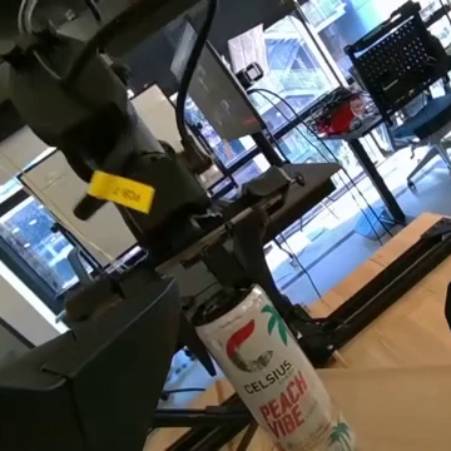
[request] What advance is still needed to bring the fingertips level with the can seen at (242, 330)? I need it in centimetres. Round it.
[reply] Roughly 14cm.
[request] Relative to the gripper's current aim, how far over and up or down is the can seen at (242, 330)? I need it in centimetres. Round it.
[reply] 4cm to the left and 11cm down to line up with the can seen at (242, 330).
